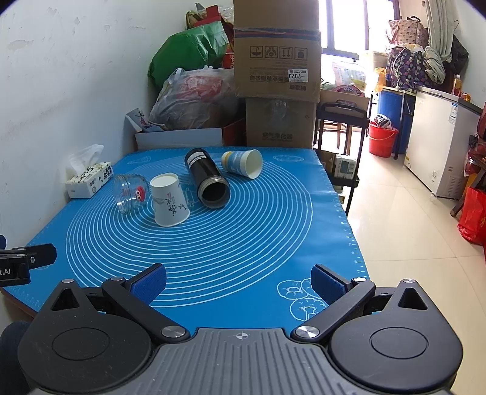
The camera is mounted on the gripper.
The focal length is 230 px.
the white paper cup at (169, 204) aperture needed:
5.9cm
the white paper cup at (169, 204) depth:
37.7cm
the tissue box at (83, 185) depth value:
47.6cm
